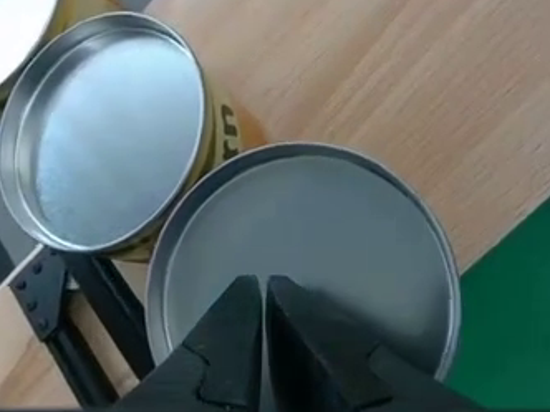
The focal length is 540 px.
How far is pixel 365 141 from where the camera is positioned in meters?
0.218

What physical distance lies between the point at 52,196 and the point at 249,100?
0.116 metres

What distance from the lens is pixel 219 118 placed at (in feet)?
0.449

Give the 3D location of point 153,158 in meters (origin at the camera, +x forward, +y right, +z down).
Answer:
(0.132, -0.031, -0.012)

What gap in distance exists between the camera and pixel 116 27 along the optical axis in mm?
145

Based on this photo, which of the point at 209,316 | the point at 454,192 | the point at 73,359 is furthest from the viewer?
the point at 73,359

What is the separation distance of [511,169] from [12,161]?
16.6 cm

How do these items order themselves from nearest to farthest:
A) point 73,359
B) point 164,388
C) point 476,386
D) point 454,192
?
point 164,388, point 454,192, point 476,386, point 73,359

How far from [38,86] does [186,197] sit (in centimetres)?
6.5

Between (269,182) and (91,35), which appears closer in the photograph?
(269,182)

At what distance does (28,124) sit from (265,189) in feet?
0.250

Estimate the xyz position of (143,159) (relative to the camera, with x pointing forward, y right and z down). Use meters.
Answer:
(0.133, -0.034, -0.012)

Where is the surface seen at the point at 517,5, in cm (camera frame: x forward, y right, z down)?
(21.1, 9.0, -7.5)

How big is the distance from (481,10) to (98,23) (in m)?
0.148

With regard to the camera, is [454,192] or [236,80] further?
[236,80]

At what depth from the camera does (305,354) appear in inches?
2.94

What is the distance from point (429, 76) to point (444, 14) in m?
0.027

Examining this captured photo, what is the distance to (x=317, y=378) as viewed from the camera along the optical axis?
0.230 feet

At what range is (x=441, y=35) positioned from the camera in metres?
0.218

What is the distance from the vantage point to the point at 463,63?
21.3 cm

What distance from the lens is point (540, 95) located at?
0.663 feet

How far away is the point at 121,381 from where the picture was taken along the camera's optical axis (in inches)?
14.92
